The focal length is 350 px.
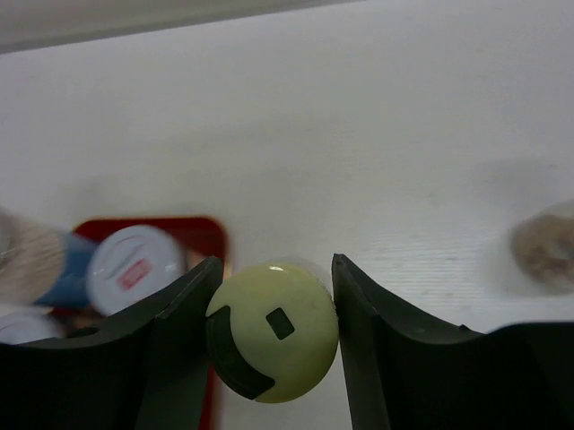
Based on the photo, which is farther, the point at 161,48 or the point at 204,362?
the point at 161,48

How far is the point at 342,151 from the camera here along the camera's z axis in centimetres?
34.0

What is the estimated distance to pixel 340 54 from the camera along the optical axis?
37.7cm

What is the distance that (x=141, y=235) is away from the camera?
0.235 meters

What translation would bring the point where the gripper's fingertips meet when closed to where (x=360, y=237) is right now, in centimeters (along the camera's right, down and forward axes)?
(6.9, -0.2, 16.1)

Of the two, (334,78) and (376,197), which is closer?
(376,197)

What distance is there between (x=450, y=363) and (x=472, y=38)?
0.409 metres

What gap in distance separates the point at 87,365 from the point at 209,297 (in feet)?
0.225

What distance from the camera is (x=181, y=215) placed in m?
0.345

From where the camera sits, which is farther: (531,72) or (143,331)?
(531,72)

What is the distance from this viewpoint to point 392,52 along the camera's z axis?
0.367m

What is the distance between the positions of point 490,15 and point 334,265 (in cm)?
37.9

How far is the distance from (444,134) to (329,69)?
0.137 meters

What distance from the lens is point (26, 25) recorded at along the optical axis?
46.8 centimetres

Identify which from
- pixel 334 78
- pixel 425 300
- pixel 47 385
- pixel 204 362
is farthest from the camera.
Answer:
pixel 334 78

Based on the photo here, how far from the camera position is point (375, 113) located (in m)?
0.347

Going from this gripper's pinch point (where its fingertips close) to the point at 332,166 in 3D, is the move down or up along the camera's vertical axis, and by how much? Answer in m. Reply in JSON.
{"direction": "up", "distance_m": 0.069}

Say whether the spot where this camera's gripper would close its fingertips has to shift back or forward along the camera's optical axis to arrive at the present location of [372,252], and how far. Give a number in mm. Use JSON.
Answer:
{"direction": "forward", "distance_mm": 156}

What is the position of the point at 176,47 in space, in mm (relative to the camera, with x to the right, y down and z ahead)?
(-135, -206, 420)

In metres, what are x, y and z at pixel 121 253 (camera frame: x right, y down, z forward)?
(-0.111, 0.024, 0.233)

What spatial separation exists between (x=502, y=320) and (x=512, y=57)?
0.831ft

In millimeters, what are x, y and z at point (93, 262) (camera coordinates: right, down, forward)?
(-131, 29, 235)

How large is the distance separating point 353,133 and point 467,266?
0.521ft

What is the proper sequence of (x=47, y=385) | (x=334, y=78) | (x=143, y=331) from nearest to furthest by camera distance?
(x=47, y=385)
(x=143, y=331)
(x=334, y=78)

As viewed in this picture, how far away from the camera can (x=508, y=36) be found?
0.351 m

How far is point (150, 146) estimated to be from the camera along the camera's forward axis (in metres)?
0.379

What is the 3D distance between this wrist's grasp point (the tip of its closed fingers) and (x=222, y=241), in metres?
0.177
